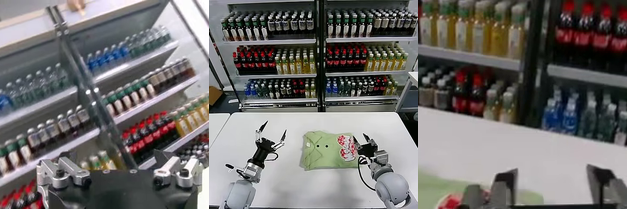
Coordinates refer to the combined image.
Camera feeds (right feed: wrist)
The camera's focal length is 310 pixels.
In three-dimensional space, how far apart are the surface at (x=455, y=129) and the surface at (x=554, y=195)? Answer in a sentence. As the crow flies, the surface at (x=455, y=129) to the surface at (x=554, y=195) is 21.0 cm.
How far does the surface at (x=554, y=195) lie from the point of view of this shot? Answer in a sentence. Relative to the camera, the surface at (x=554, y=195) sits at a depth of 37.7 cm.
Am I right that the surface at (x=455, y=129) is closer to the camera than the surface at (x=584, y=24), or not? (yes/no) yes
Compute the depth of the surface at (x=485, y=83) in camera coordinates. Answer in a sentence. The camera is separated from the surface at (x=485, y=83) by 134.3 cm.
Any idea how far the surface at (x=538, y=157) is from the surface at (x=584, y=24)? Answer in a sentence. The surface at (x=584, y=24) lies at a distance from the surface at (x=538, y=157) of about 84.0 cm.
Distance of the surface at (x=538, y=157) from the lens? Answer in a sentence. The surface at (x=538, y=157) lies at roughly 45.3 cm from the camera.
